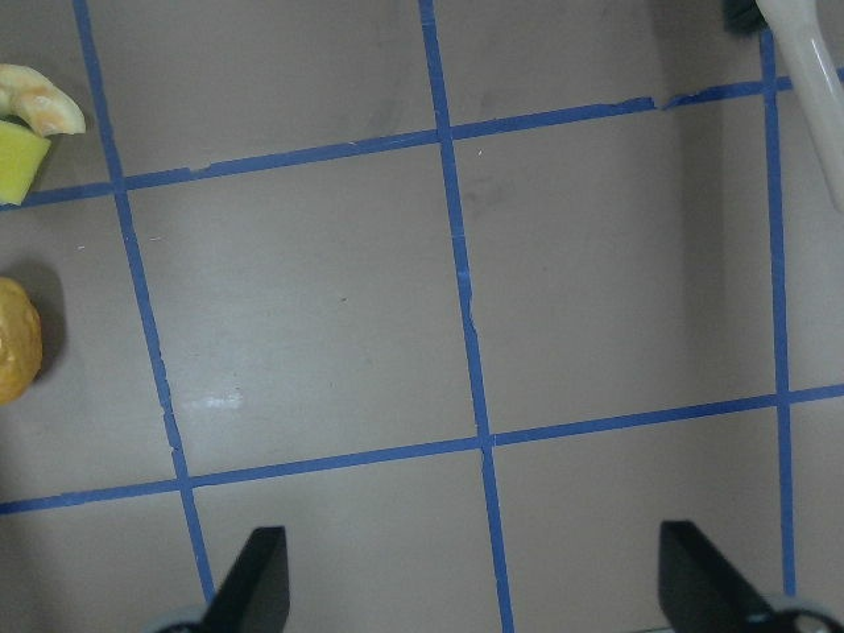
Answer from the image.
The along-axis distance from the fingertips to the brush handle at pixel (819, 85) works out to 23.0cm.
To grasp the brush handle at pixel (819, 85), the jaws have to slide right.
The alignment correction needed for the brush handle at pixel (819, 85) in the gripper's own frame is 23.1cm right and 18.1cm up.
